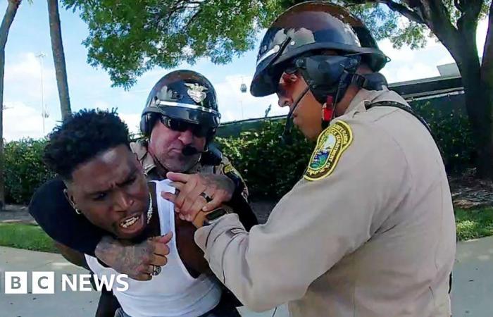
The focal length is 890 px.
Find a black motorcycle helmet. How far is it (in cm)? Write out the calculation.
Location: (182, 101)
Endpoints: (146, 103), (216, 100)
Size in the image = √((216 - 146)² + (103 - 100)²) = 70 px
Physical size ≈ 20.1 cm
Distance = focal length × physical size / size in the image = 890 × 20.1 / 70 = 255.6 cm
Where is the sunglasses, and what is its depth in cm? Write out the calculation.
Location: (184, 126)
Endpoints: (159, 119), (210, 132)
Size in the image = √((210 - 159)² + (132 - 119)²) = 53 px
Physical size ≈ 14.8 cm
Distance = focal length × physical size / size in the image = 890 × 14.8 / 53 = 248.5 cm
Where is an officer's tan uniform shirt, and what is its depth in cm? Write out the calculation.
Location: (195, 168)
Endpoints: (132, 150), (239, 174)
Size in the image = √((239 - 132)² + (174 - 150)²) = 110 px
Physical size ≈ 31.5 cm
Distance = focal length × physical size / size in the image = 890 × 31.5 / 110 = 254.9 cm
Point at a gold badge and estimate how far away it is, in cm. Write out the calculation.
Location: (329, 150)
Endpoints: (310, 179), (346, 123)
Size in the image = √((346 - 310)² + (179 - 123)²) = 67 px
Physical size ≈ 13.3 cm
Distance = focal length × physical size / size in the image = 890 × 13.3 / 67 = 176.7 cm
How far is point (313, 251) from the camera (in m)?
1.74
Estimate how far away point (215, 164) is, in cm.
257.2
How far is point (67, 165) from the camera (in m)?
2.05
